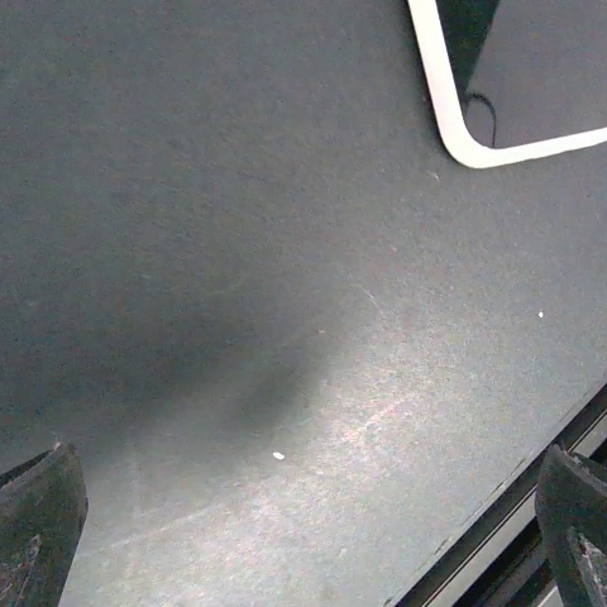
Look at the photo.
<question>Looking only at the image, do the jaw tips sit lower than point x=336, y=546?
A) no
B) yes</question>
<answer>A)</answer>
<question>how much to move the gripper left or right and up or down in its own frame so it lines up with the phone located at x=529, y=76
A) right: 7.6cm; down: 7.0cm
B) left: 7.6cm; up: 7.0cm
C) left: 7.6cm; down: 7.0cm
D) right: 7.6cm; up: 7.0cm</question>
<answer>D)</answer>
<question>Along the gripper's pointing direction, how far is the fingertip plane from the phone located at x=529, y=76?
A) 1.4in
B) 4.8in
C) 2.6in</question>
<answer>B)</answer>
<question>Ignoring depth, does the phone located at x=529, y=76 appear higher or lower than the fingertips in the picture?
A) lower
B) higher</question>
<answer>B)</answer>
